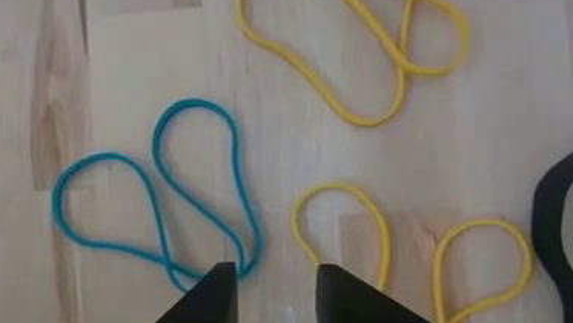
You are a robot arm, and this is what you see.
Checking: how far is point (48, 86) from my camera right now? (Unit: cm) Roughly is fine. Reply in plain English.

Along the camera's viewing axis, point (48, 86) is 18 cm out.

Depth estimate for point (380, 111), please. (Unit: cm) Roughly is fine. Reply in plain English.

Point (380, 111) appears at a camera distance of 18 cm.

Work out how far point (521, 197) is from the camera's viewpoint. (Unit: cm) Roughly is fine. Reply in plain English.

The camera is separated from point (521, 197) by 18 cm.

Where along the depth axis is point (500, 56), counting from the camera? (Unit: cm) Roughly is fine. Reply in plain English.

The distance from the camera to point (500, 56) comes out to 19 cm.

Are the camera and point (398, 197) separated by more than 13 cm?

yes

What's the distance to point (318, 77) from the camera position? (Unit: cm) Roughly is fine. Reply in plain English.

The depth of point (318, 77) is 18 cm.

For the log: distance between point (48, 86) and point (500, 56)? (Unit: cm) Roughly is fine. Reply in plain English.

The distance separating point (48, 86) and point (500, 56) is roughly 16 cm.

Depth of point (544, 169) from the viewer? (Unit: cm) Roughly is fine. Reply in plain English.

Point (544, 169) sits 19 cm from the camera.

